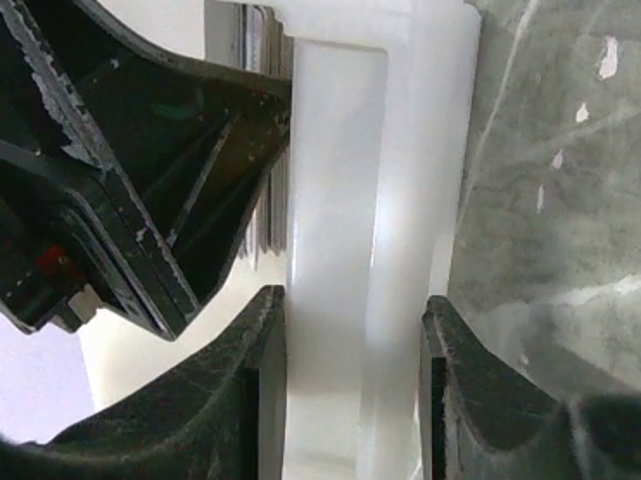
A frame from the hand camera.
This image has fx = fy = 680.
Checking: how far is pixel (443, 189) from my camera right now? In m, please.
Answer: 0.141 meters
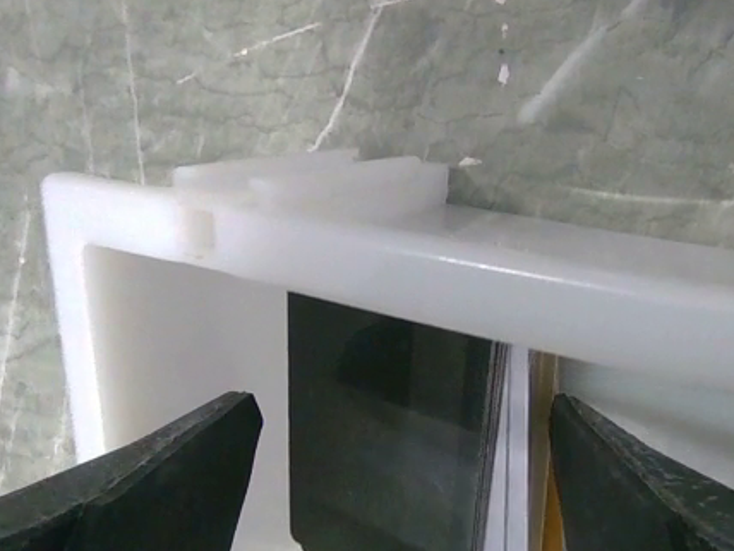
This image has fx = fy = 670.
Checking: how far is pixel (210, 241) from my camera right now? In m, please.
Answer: 0.099 meters
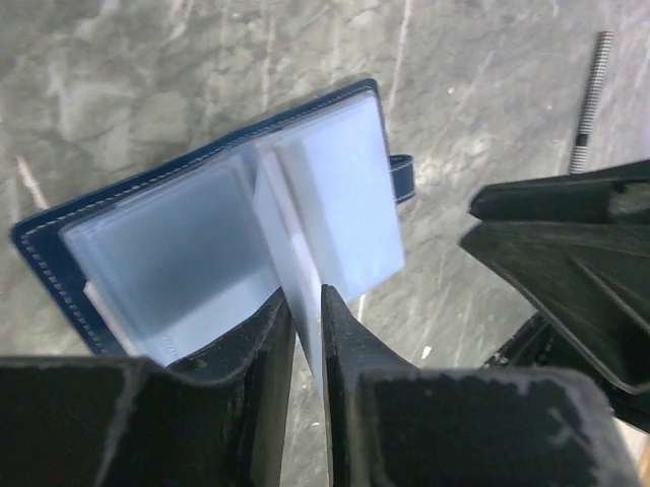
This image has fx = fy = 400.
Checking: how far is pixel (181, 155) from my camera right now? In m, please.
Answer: 0.146 meters
